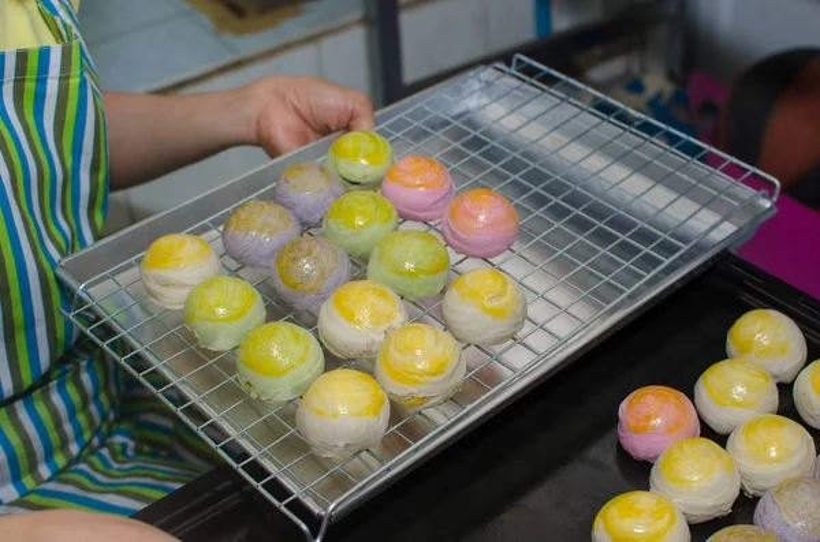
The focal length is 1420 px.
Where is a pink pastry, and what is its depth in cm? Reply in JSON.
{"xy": [655, 421], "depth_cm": 83.8}
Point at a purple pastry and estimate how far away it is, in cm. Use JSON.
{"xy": [258, 232], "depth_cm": 93.2}
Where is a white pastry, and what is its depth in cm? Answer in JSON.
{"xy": [343, 414], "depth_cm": 80.9}
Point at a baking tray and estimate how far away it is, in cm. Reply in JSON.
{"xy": [561, 264], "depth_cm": 94.5}
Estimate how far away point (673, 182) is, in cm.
98.9
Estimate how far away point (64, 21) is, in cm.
96.4
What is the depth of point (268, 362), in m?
0.844
